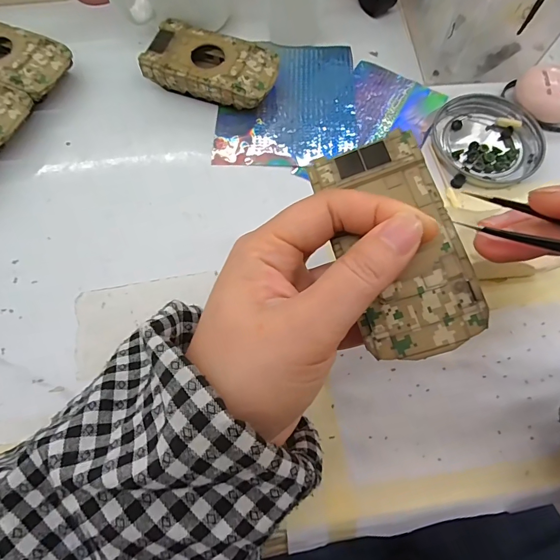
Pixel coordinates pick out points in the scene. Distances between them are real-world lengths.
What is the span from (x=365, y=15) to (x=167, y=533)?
0.40 metres

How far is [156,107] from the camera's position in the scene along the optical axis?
30.6 cm

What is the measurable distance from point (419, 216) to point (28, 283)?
0.24 m

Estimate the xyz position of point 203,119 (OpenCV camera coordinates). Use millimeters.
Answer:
(-59, -123, 301)

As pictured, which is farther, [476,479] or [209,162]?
[209,162]

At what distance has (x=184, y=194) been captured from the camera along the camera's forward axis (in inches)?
10.96

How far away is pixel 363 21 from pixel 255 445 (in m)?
0.36

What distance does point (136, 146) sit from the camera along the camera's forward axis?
0.966ft

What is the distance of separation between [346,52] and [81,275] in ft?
0.89

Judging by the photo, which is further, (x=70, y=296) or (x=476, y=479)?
(x=70, y=296)

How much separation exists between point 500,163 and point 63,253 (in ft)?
1.03

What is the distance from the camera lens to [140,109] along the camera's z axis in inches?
12.02

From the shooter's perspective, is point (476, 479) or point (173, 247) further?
point (173, 247)

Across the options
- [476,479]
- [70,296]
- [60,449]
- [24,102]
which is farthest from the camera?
[24,102]

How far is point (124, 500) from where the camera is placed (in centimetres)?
12.7

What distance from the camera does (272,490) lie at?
0.432 ft

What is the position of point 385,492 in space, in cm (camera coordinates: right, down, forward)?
(5.7, 11.4, 21.1)

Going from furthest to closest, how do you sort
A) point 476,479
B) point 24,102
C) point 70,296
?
point 24,102 > point 70,296 > point 476,479

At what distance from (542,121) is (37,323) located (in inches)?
15.01

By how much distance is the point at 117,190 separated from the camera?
28.1 centimetres

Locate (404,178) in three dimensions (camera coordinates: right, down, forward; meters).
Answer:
(0.055, -0.045, 0.173)

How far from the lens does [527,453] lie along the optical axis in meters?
0.22

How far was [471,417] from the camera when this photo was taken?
226mm
